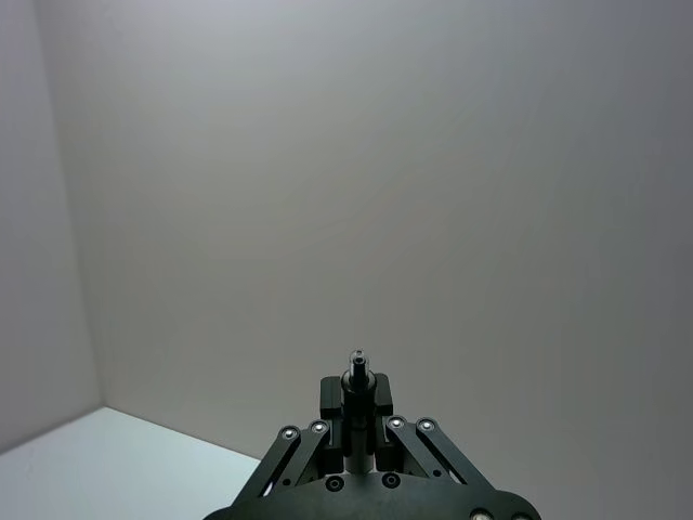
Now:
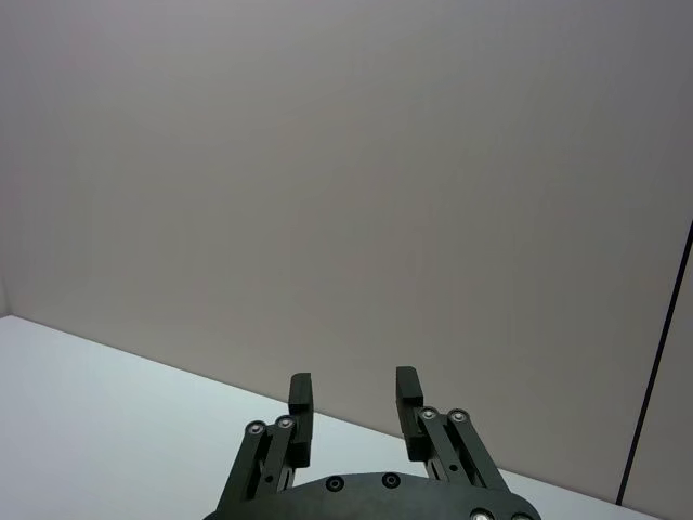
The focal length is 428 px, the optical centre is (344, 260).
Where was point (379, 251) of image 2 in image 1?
[425, 345]
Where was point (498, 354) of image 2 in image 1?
[555, 445]
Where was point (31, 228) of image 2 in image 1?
[116, 329]
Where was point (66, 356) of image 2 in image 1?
[147, 449]
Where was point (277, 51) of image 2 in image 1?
[318, 172]
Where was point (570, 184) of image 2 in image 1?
[602, 278]
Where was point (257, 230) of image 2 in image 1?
[311, 327]
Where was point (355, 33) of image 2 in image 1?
[384, 154]
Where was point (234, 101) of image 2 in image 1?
[283, 216]
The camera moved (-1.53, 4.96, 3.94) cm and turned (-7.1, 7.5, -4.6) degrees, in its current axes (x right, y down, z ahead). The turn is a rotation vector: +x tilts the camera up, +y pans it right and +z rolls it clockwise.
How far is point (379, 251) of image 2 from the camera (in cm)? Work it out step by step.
Same point in image 1: (425, 345)
Lens distortion: small
Without the rotation = (425, 345) rotated by (7.1, -7.5, 4.6) degrees = (362, 294)
Parallax in y = 294 - 251 = 43 px
Pixels from centre = 294 - 260 = 34 px
Depth = (focal length * move down - pixels from centre * move ahead) / parallax = (428 * 4.96 - 34 * 3.94) / 43 = (2122.88 - 133.96) / 43 = 1988.92 / 43 = 46.3 cm
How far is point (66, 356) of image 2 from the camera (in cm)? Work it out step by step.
Same point in image 1: (147, 449)
Lens distortion: small
Without the rotation = (147, 449) rotated by (7.1, -7.5, 4.6) degrees = (72, 381)
Parallax in y = 381 - 356 = 25 px
Pixels from centre = 381 - 260 = 121 px
Depth = (focal length * move down - pixels from centre * move ahead) / parallax = (428 * 4.96 - 121 * 3.94) / 25 = (2122.88 - 476.74) / 25 = 1646.14 / 25 = 65.8 cm
